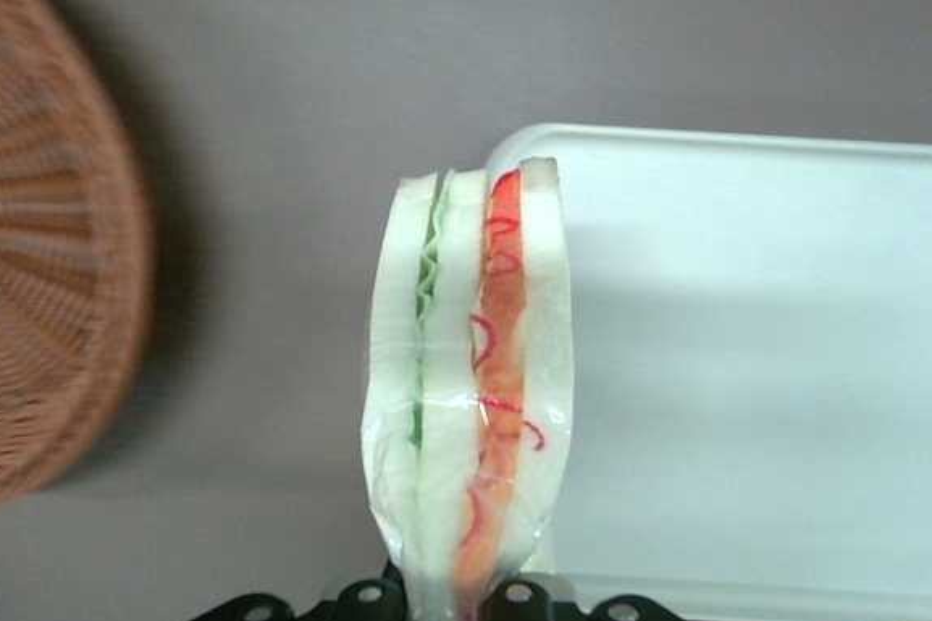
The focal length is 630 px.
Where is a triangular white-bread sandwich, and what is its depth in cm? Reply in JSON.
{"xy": [470, 351], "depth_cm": 14.6}
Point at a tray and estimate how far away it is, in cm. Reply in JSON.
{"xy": [798, 448], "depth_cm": 33.7}
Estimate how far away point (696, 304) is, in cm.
32.0
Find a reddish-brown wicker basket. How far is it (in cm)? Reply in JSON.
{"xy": [70, 225], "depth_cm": 30.6}
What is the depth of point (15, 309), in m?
0.320
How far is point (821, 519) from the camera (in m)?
0.348
